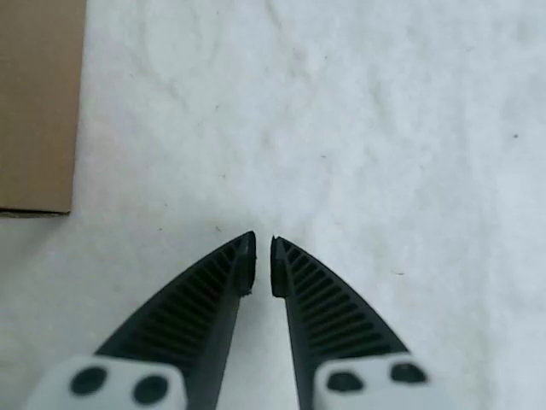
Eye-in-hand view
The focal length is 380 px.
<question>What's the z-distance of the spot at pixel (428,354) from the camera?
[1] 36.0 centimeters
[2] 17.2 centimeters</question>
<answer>2</answer>
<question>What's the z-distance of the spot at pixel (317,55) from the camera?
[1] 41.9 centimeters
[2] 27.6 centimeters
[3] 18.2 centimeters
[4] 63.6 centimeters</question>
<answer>3</answer>
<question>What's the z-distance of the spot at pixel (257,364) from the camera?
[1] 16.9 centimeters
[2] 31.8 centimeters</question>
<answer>1</answer>
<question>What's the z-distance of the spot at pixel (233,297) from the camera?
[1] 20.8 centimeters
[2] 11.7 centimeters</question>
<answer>2</answer>
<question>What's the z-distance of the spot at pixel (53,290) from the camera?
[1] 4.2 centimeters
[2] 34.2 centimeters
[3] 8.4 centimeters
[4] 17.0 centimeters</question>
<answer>4</answer>
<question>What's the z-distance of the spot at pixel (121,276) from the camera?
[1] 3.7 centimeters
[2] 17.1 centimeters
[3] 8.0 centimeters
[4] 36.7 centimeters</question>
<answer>2</answer>
